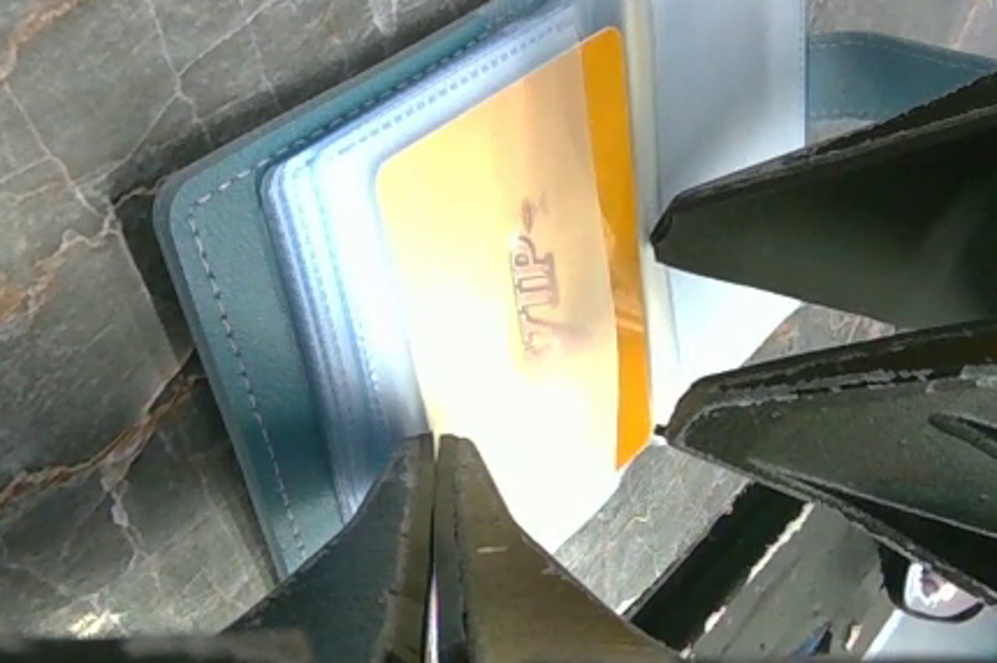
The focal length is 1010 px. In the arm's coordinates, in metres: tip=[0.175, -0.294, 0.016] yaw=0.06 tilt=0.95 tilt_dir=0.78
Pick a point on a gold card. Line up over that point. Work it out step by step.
Gold card: at (508, 193)
Going straight down, the gripper lands at: (380, 440)
Offset right in the picture ≈ 0.016 m
Offset up in the picture ≈ 0.038 m
Picture right, in the arm's axes = (cos(yaw), sin(yaw)) = (cos(0.06), sin(0.06)) = (0.998, 0.060)
Picture up, in the arm's axes = (-sin(yaw), cos(yaw)) = (-0.060, 0.998)
Move = offset right · picture right + offset up · picture up = 0.016 · (0.998, 0.060) + 0.038 · (-0.060, 0.998) = (0.014, 0.039) m
Goal = tip + move = (0.175, -0.294) + (0.014, 0.039) = (0.189, -0.255) m
Length of the move = √(0.014² + 0.039²) = 0.041 m
Lined up to begin with (within 0.02 m)? 0.041 ≥ 0.02, so no
